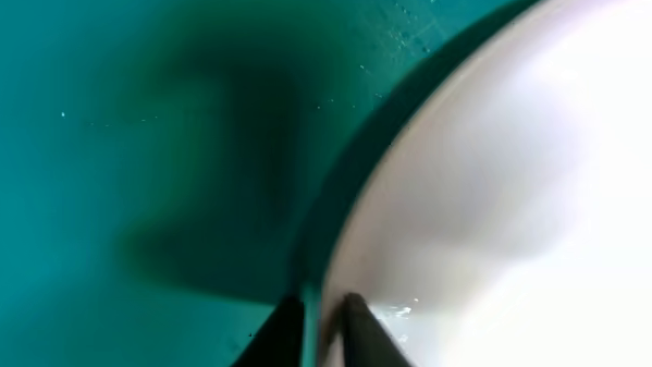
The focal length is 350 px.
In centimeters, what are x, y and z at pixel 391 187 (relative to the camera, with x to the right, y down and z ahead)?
(1.7, 0.1, 9.0)

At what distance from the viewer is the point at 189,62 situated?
84 millimetres

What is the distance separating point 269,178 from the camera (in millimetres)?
91

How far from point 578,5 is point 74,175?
0.130 metres

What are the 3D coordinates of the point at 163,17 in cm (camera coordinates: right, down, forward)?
(-3.7, -3.8, 8.1)

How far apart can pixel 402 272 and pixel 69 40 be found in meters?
0.100

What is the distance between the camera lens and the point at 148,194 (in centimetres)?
9.1

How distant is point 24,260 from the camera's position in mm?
94

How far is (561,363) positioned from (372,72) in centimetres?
10.5

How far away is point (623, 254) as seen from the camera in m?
0.099

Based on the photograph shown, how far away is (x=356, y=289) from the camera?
0.096 m

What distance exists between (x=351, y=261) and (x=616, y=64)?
3.20 inches

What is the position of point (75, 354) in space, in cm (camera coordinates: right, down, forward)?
(-7.4, 5.1, 10.2)

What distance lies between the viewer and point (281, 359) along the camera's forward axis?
6.1 cm

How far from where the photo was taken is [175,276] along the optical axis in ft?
0.319

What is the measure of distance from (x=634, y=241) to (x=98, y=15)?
150mm

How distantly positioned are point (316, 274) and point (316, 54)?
57mm

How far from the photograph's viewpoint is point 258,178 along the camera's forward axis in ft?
0.299
